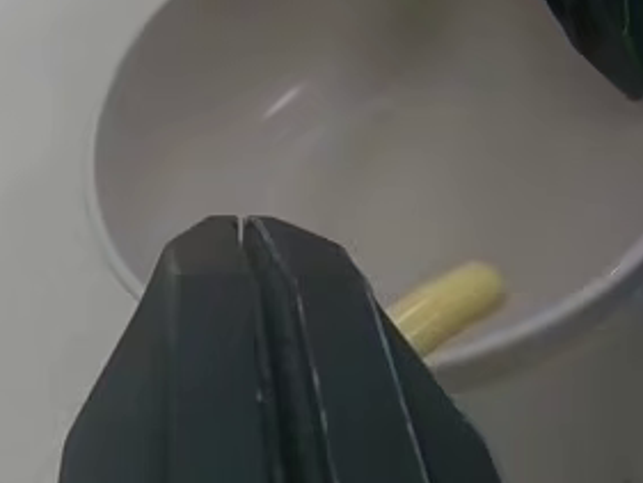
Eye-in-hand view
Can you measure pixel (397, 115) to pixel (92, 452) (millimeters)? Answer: Estimated: 188 mm.
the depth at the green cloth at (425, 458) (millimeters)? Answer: No green cloth in view, so I can't say.
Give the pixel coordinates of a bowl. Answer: (410, 113)
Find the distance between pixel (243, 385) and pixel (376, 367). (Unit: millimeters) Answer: Around 10 mm.
